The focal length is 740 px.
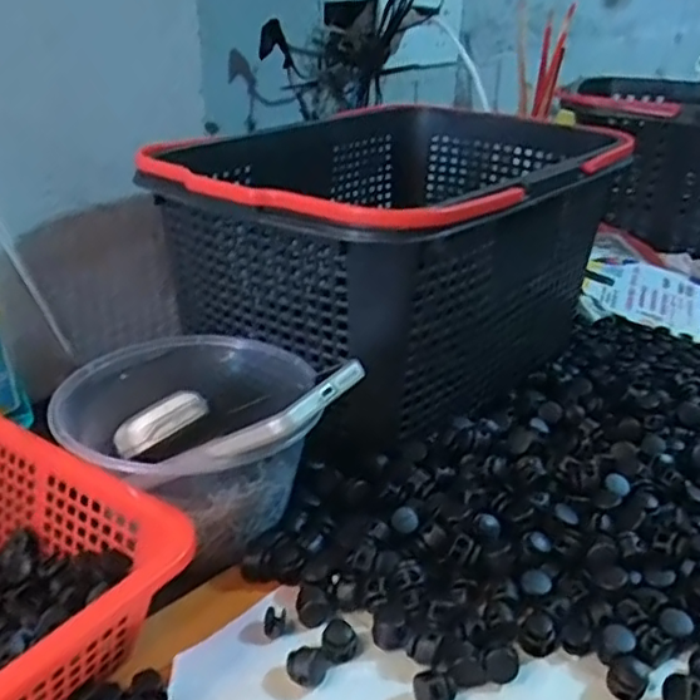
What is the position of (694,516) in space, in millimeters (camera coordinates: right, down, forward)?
(203, 98, 435)

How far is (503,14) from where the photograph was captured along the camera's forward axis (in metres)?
1.025

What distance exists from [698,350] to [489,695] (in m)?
0.415

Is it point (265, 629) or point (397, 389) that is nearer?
point (265, 629)

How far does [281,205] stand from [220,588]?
0.211m

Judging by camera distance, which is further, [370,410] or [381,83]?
[381,83]

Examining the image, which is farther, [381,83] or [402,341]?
[381,83]

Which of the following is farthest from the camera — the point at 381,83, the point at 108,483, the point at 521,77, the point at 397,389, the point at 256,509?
the point at 521,77

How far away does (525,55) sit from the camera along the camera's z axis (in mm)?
1026

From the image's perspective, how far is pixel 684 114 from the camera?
78.9 centimetres

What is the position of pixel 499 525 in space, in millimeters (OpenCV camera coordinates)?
(83, 97, 409)

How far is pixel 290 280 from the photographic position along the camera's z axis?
0.437 meters

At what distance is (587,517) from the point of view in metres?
0.411

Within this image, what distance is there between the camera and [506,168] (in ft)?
2.249

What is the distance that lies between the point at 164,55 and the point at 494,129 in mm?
290

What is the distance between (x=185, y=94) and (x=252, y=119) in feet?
0.655

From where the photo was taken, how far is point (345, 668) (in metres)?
0.352

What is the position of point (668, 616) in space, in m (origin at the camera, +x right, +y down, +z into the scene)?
(0.158, 0.132, 0.366)

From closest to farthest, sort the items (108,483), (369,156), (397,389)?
(108,483)
(397,389)
(369,156)

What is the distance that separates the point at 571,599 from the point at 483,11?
2.887 ft

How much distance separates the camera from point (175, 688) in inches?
13.05

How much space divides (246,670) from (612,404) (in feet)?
1.067

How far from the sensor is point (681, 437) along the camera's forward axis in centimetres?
51.4
